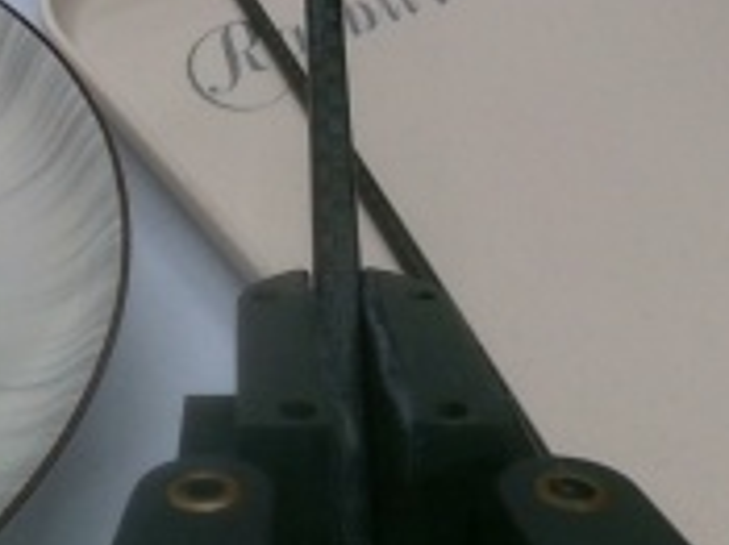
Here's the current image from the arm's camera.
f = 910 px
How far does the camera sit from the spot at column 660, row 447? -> 8.2 in.
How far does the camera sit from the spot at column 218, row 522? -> 2.6 in.
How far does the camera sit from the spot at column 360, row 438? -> 3.5 in.
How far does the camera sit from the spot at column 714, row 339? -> 9.2 in.
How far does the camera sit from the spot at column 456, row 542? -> 3.1 in.
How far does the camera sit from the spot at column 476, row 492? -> 3.0 in.
